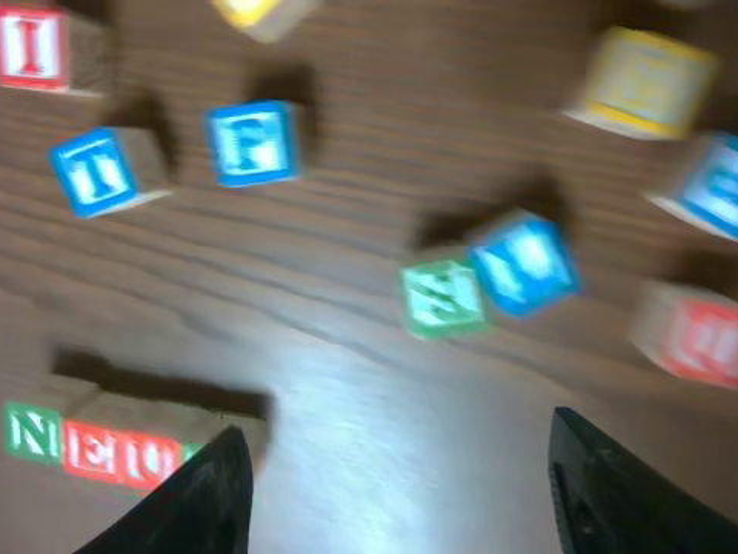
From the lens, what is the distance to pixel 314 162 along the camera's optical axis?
0.734ft

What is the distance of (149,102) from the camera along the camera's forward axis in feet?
0.747

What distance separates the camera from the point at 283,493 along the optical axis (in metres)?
0.271

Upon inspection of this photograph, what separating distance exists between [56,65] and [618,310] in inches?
10.13

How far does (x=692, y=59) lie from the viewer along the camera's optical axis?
0.546 ft

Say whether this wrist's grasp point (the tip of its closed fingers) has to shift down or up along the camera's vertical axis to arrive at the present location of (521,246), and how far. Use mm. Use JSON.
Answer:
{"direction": "up", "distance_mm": 46}

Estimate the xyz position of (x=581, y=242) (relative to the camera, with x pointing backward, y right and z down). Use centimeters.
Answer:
(-21.6, 9.4, -1.5)

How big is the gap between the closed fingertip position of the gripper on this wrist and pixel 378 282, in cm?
14.2

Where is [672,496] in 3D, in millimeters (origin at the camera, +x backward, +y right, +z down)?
(-61, 38, 27)

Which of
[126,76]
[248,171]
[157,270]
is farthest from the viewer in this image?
[157,270]

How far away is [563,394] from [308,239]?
14.2cm

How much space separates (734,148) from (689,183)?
0.058ft

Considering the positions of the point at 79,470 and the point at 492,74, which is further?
the point at 79,470

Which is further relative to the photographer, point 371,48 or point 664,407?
point 664,407

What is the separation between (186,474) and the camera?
0.074 metres

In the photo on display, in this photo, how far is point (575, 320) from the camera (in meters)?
0.225

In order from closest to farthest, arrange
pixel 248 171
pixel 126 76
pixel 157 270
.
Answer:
pixel 248 171 < pixel 126 76 < pixel 157 270

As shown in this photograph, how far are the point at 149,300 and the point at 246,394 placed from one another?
68 millimetres

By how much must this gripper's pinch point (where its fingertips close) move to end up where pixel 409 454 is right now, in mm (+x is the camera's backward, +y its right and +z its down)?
(-160, 18, 56)

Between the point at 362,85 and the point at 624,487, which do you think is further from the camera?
the point at 362,85

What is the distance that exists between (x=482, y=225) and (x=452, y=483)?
0.440 ft

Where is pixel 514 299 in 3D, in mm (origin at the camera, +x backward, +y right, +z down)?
(-196, 58, 9)

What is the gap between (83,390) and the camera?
262mm

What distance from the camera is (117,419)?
248 mm

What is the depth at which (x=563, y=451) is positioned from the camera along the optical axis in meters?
0.084

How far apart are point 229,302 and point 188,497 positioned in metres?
0.184

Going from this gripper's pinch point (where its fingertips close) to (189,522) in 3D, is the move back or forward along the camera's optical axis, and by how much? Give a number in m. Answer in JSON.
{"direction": "back", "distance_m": 0.027}
